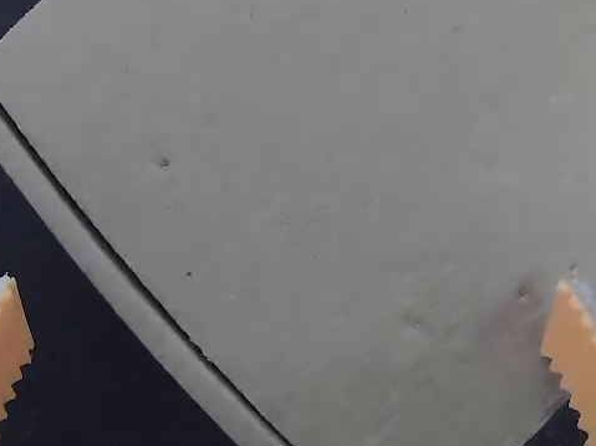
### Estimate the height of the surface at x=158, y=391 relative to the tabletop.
It's 0.0 centimeters up.

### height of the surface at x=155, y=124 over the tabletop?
Its height is 8.2 centimeters.

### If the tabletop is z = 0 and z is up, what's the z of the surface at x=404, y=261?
Its height is 7.8 centimeters.

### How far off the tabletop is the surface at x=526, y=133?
It's 7.5 centimeters up.

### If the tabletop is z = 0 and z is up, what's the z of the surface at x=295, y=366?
It's 8.0 centimeters up.

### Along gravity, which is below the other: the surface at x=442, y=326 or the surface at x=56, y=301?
The surface at x=56, y=301 is lower.

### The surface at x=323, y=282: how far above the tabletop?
It's 7.9 centimeters up.

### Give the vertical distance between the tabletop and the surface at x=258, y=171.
It's 8.0 centimeters up.

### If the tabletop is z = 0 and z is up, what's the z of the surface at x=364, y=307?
Its height is 7.8 centimeters.

